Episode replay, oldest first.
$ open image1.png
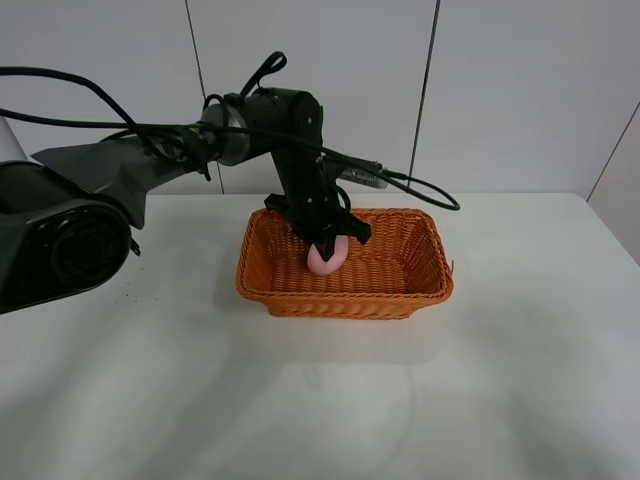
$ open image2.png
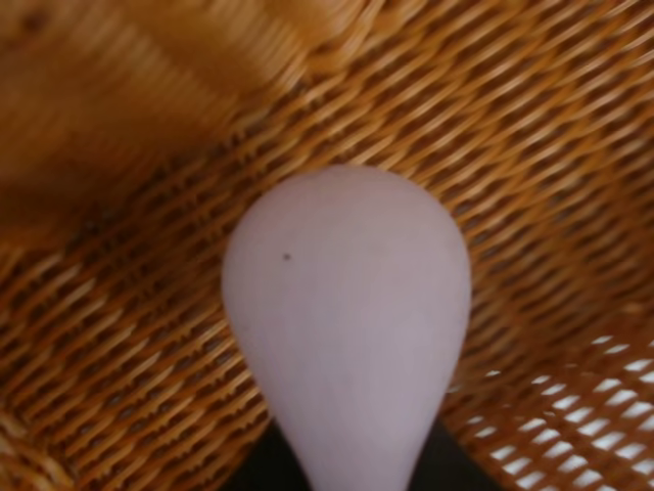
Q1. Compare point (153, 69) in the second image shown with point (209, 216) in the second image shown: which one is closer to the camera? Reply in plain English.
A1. Comparing how far point (153, 69) in the second image shown and point (209, 216) in the second image shown are from the camera, the nearer is point (153, 69) in the second image shown.

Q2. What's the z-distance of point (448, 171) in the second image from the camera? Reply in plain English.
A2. Along the camera's viewing axis, point (448, 171) in the second image is 0.170 meters out.

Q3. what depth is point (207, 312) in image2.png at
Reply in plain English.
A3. The depth of point (207, 312) in image2.png is 0.171 meters.

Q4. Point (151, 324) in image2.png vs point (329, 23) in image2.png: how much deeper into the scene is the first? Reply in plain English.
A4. Point (151, 324) in image2.png sits deeper in the scene than point (329, 23) in image2.png, by 0.024 meters.

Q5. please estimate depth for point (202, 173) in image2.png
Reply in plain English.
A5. The range from the camera to point (202, 173) in image2.png is 0.163 meters.

